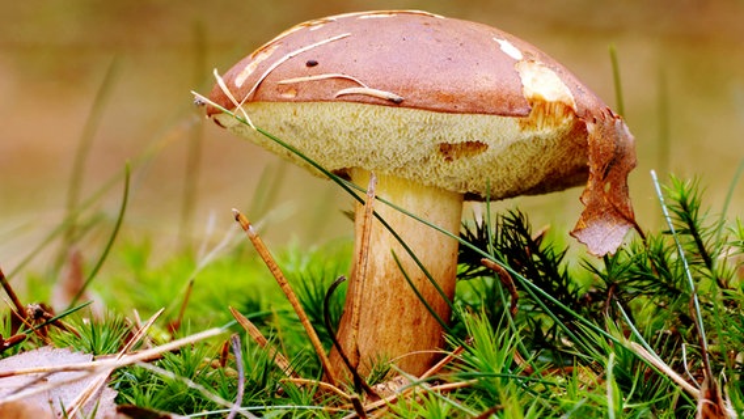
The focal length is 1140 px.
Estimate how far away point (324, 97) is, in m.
0.259
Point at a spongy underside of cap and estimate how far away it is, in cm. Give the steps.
Position in the image: (430, 144)
Endpoints: (215, 118), (584, 160)
Size in the image = sqrt((584 - 215)**2 + (160 - 118)**2) = 371 px
Real size ~ 9.2 cm
Distance = focal length * real size / size in the image = 1140 * 9.2 / 371 = 28.3 cm
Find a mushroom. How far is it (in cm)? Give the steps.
Position in the image: (427, 148)
Endpoints: (219, 81), (632, 215)
Size in the image = sqrt((632 - 219)**2 + (215 - 81)**2) = 434 px
Real size ~ 10.5 cm
Distance = focal length * real size / size in the image = 1140 * 10.5 / 434 = 27.6 cm
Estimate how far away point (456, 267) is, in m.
0.311
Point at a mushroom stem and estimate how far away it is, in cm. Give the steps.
Position in the image: (388, 282)
Endpoints: (367, 373), (419, 185)
Size in the image = sqrt((419 - 367)**2 + (373 - 185)**2) = 195 px
Real size ~ 5.2 cm
Distance = focal length * real size / size in the image = 1140 * 5.2 / 195 = 30.4 cm
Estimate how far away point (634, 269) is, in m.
0.297
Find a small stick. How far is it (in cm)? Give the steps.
Position in the image: (287, 292)
Endpoints: (236, 210), (335, 381)
Size in the image = sqrt((335 - 236)**2 + (381 - 210)**2) = 198 px
Real size ~ 4.7 cm
Distance = focal length * real size / size in the image = 1140 * 4.7 / 198 = 27.1 cm
